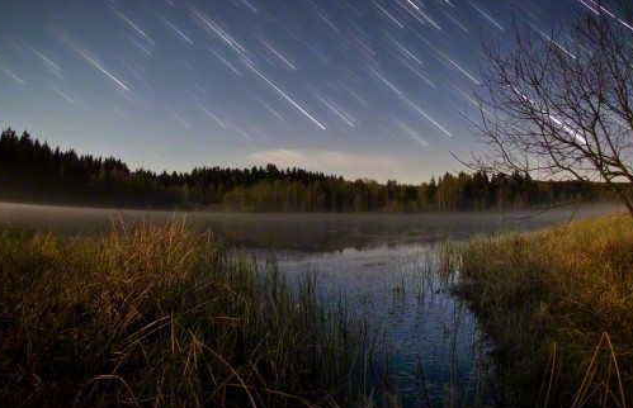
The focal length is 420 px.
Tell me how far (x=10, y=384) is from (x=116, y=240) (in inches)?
141

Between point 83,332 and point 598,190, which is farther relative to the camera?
point 598,190

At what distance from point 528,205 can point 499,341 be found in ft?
11.4

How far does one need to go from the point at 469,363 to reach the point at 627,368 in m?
2.08

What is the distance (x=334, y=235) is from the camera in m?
36.1

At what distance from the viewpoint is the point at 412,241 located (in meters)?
28.5

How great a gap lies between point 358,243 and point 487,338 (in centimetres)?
1954

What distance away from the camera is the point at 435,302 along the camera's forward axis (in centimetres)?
1073

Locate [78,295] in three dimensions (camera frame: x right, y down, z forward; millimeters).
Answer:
(-3312, 1278, 5948)

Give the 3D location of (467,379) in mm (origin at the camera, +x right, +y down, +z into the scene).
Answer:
(2120, 2459, 5874)

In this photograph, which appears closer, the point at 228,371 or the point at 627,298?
the point at 228,371

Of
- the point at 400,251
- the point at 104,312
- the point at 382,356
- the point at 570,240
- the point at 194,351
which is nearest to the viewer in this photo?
the point at 194,351

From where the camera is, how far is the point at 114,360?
193 inches

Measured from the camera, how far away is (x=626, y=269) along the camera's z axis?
902 centimetres

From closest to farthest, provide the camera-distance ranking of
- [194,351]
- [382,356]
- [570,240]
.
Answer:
[194,351]
[382,356]
[570,240]

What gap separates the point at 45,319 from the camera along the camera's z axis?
5.22 m

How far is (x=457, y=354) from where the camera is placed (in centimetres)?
693

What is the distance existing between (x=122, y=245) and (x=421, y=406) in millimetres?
5371

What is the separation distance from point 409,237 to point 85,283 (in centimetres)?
2810

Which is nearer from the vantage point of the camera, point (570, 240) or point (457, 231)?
point (570, 240)

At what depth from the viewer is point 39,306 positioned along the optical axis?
5221 millimetres

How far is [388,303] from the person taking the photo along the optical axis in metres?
10.4

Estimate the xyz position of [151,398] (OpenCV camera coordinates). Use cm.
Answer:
(-162, 192, 424)
